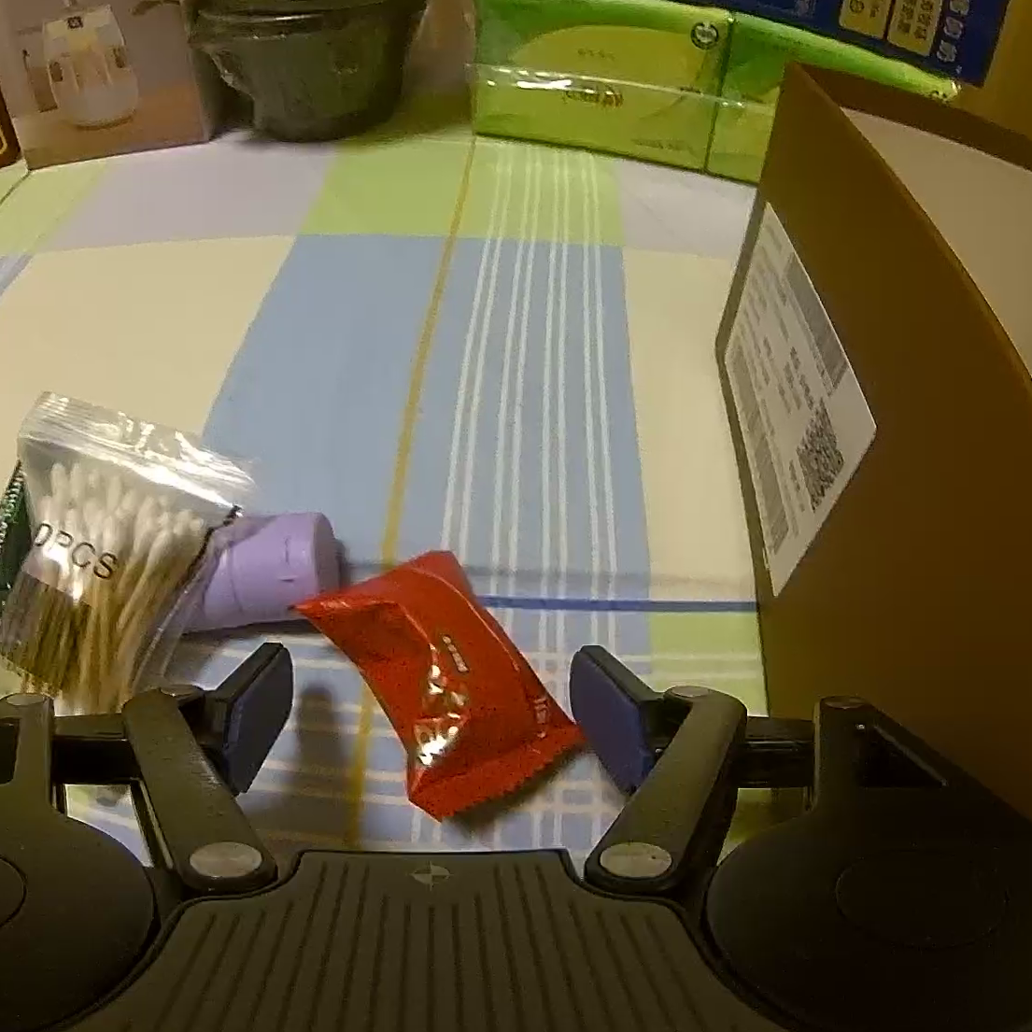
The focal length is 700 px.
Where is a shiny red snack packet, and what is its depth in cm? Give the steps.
Pixel: (446, 677)
Edges: (384, 713), (509, 638)
Span in the image = sqrt((509 - 384)^2 + (713 - 638)^2) = 146 px
True span: about 3.2 cm
Depth = focal length * true span / span in the image = 700 * 3.2 / 146 = 15.3 cm
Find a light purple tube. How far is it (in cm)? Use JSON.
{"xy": [269, 570], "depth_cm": 16.6}
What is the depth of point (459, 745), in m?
0.136
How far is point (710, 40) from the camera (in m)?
0.260
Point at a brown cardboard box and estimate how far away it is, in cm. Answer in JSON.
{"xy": [899, 518], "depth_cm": 10.5}
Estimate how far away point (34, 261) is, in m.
0.291
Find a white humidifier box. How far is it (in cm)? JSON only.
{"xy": [96, 23], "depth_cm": 28.3}
